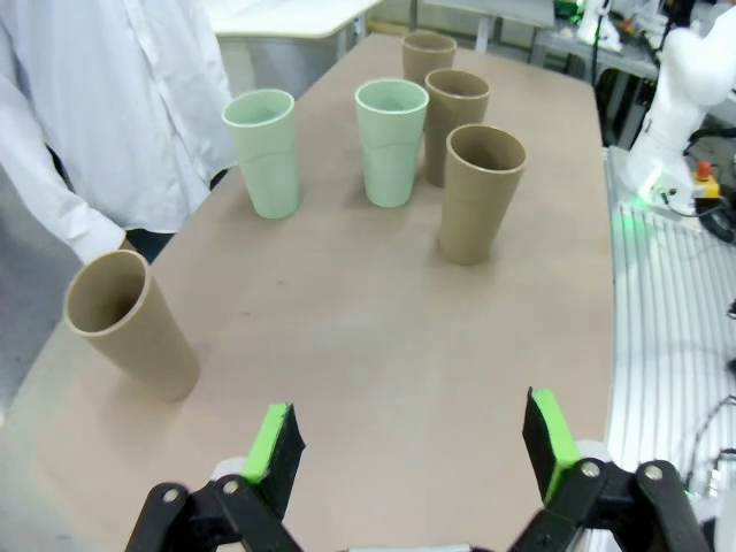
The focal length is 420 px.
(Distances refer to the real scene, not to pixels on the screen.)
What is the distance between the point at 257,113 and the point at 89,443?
1.466 ft

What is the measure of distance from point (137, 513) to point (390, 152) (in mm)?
501

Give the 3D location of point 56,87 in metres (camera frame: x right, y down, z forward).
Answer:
(-0.498, -0.311, 0.479)

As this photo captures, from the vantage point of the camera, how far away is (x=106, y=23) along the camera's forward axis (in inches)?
17.85

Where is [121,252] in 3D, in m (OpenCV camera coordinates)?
(-0.216, -0.027, 0.320)

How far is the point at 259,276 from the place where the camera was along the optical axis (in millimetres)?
508

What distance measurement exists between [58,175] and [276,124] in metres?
0.415

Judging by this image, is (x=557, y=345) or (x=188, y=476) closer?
(x=188, y=476)

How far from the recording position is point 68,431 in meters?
0.373

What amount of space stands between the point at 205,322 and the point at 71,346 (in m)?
1.422

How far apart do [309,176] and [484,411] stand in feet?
1.388

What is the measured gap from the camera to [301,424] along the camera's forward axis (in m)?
0.399

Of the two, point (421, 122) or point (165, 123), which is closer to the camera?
point (421, 122)

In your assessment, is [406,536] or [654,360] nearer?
[406,536]

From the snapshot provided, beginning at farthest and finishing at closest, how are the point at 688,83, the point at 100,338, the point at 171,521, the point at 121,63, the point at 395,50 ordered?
the point at 395,50, the point at 688,83, the point at 121,63, the point at 100,338, the point at 171,521

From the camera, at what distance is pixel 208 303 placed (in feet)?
1.590

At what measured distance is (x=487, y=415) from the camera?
405 mm

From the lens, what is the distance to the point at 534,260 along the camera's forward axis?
0.529 metres

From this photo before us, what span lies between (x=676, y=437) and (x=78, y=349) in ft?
6.257

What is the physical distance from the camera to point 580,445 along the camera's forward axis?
0.317ft

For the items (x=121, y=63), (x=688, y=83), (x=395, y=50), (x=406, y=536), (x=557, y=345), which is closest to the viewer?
(x=406, y=536)

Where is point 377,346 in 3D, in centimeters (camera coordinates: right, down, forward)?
(1.0, 7.0, 45.3)

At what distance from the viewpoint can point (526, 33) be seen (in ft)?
9.661
